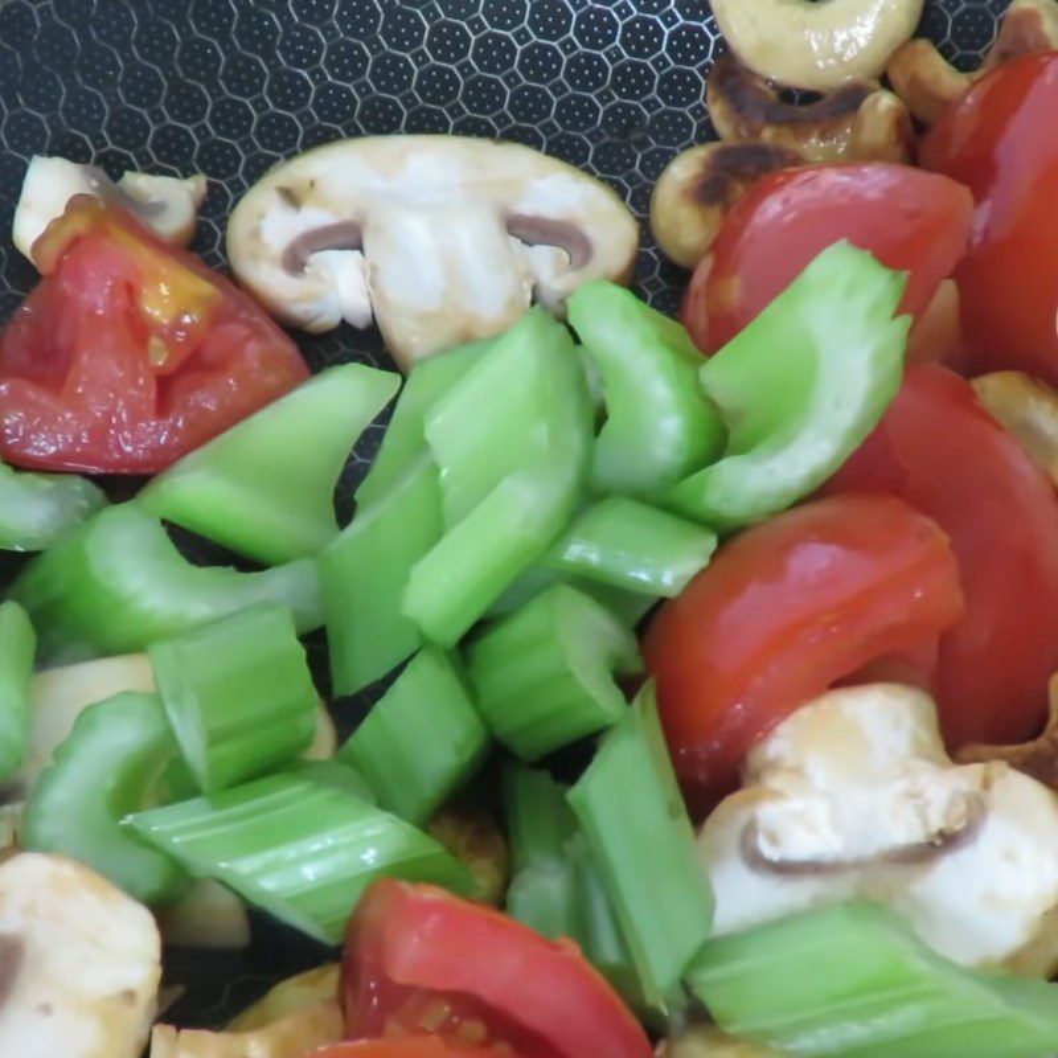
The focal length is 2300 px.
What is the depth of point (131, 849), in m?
0.218
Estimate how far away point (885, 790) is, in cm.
21.5
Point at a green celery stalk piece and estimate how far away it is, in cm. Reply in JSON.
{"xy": [296, 847], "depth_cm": 21.3}
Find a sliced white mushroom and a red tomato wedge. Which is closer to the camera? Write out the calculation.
Sliced white mushroom: pixel (426, 236), depth ≈ 26.5 cm
Red tomato wedge: pixel (791, 623), depth ≈ 21.9 cm
Compare the depths: 21.9 < 26.5
Closer to the camera: red tomato wedge
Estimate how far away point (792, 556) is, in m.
0.222
